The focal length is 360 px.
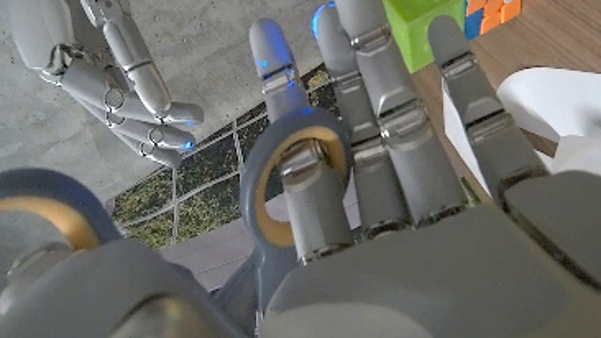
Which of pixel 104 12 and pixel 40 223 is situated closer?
pixel 104 12

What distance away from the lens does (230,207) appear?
0.951 metres

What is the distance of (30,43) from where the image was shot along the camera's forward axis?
258 mm

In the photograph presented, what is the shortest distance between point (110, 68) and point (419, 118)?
262 mm

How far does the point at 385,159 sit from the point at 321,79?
0.952 meters

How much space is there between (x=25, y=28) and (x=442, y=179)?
0.939 ft

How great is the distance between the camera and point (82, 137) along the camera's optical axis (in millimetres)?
1072

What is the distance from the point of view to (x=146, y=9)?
0.867 metres

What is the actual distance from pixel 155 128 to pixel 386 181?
21.4 centimetres

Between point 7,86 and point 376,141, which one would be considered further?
point 7,86

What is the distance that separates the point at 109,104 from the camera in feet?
0.877

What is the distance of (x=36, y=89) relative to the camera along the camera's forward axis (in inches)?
36.91

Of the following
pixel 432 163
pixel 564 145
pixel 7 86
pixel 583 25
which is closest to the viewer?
pixel 432 163

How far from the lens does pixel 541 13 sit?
27.4 cm

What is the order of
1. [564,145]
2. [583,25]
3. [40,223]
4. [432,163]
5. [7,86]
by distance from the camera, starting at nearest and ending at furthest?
[432,163]
[583,25]
[564,145]
[7,86]
[40,223]

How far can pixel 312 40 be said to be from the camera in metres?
1.047

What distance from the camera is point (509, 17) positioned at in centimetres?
29.8

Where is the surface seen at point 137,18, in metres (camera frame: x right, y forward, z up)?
(-0.377, 0.878, 0.327)

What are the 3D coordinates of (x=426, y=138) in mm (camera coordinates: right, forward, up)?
(36, 101, 8)

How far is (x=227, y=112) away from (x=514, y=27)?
0.900 meters

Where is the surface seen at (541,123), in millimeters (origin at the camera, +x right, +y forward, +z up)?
(248, 350, 43)

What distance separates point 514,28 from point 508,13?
0.100 feet

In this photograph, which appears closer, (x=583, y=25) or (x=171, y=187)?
(x=583, y=25)
